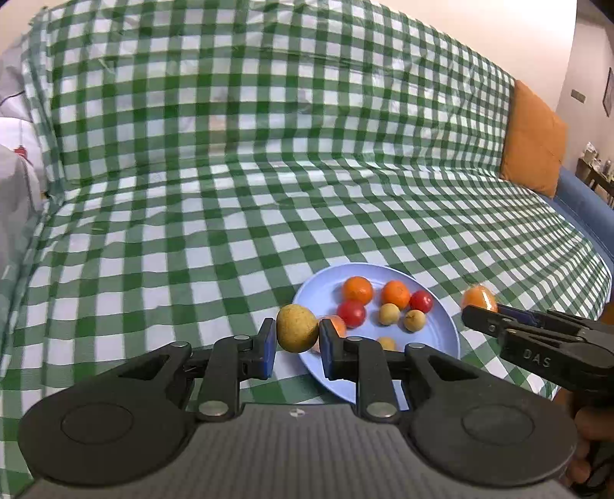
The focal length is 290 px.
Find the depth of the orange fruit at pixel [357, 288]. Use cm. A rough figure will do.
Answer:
33 cm
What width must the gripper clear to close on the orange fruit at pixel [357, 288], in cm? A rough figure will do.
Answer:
4 cm
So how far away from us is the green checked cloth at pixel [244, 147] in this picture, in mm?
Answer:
554 mm
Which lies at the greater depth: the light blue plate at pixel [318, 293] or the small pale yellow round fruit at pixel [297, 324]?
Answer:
the light blue plate
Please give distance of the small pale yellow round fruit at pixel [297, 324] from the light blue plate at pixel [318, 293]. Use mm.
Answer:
196 mm
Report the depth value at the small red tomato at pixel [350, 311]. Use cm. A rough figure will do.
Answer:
30 cm
